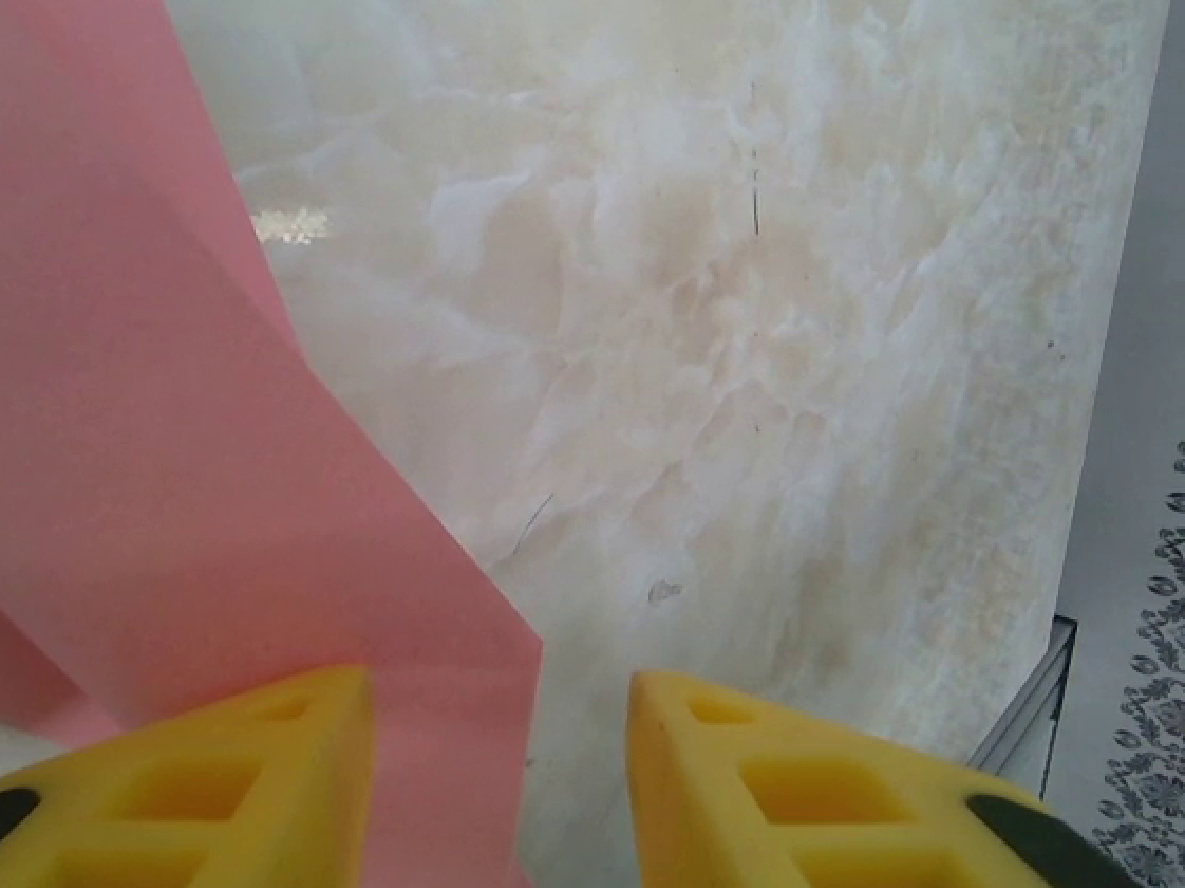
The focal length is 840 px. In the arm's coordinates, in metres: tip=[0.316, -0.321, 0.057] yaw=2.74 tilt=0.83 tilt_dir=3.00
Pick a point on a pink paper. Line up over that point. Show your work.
Pink paper: at (70, 398)
Going straight down, the gripper lands at: (368, 629)
Error right in the image ≈ -0.030 m
Error up in the image ≈ 0.036 m
Image right, in the arm's axes = (cos(yaw), sin(yaw)) = (cos(2.74), sin(2.74)) = (-0.920, 0.391)
Image up, in the arm's axes = (-sin(yaw), cos(yaw)) = (-0.391, -0.920)
Move = error right * image right + error up * image up = -0.030 * (-0.920, 0.391) + 0.036 * (-0.391, -0.920) = (0.014, -0.045) m
New position = tip + move = (0.316, -0.321) + (0.014, -0.045) = (0.330, -0.366) m
Distance to move = sqrt(0.014^2 + (-0.045)^2) = 0.047 m
Lined up already (within 0.02 m)? 0.047 >= 0.02, so no
